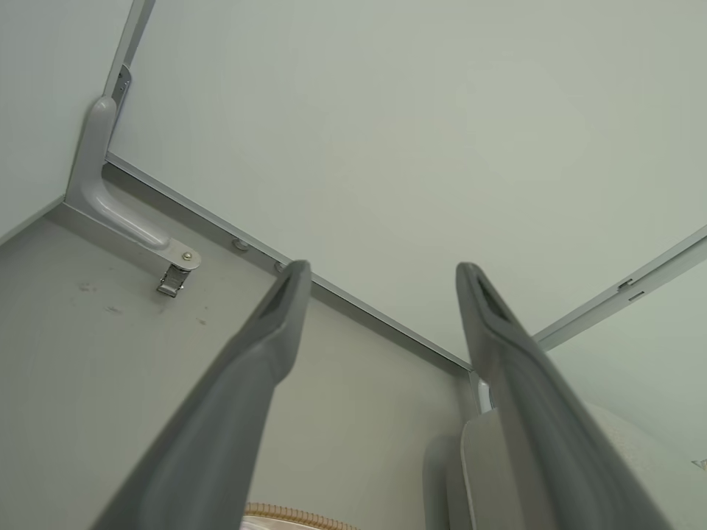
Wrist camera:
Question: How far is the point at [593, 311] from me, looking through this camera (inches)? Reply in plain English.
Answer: In camera coordinates, the point at [593, 311] has a depth of 30.7 in.

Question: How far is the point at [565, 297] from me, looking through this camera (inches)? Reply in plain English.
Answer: In camera coordinates, the point at [565, 297] has a depth of 29.6 in.

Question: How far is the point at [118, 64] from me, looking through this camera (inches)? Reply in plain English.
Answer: In camera coordinates, the point at [118, 64] has a depth of 16.8 in.

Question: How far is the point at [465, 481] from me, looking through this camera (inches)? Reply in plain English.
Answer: In camera coordinates, the point at [465, 481] has a depth of 24.2 in.

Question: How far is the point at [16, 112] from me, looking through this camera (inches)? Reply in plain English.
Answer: In camera coordinates, the point at [16, 112] has a depth of 12.9 in.

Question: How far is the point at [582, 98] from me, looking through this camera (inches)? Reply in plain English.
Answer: In camera coordinates, the point at [582, 98] has a depth of 19.8 in.

